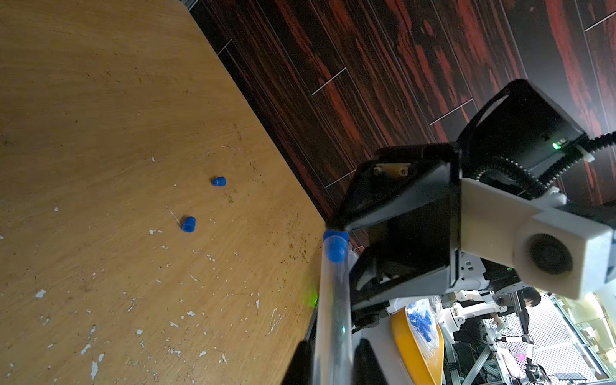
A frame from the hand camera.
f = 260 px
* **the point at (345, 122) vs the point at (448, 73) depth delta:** 4.3in.
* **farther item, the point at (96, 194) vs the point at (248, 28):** The point at (248, 28).
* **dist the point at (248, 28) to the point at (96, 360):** 27.4in.
